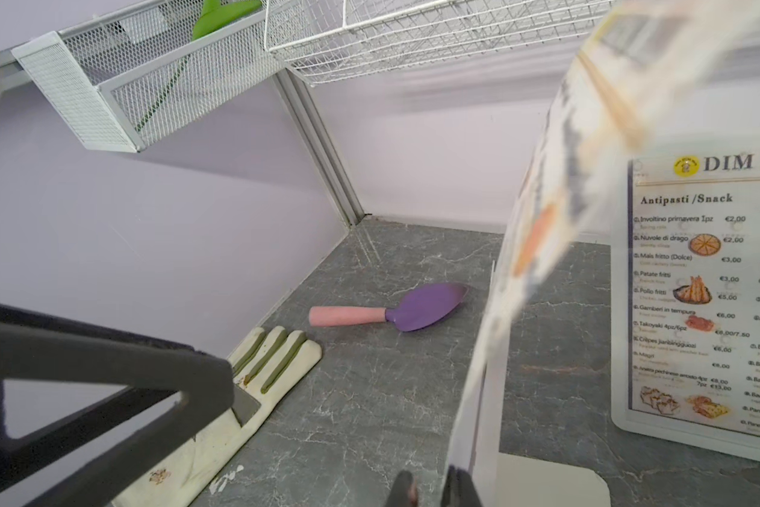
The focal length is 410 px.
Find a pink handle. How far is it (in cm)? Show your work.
Position in the image: (322, 315)
Endpoints: (309, 316), (385, 316)
Size in the image = 385 - 309 = 76 px
Physical size: about 10.1 cm
Distance = focal length * physical size / size in the image = 410 * 10.1 / 76 = 54.5 cm
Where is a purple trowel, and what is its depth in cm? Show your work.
Position in the image: (426, 302)
Endpoints: (324, 326), (462, 299)
Size in the image = sqrt((462 - 324)^2 + (326 - 299)^2) = 141 px
Physical size: about 18.5 cm
Distance = focal length * physical size / size in the image = 410 * 18.5 / 141 = 53.8 cm
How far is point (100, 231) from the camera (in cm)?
49.0
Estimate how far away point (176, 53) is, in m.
0.40
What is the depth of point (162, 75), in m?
0.40
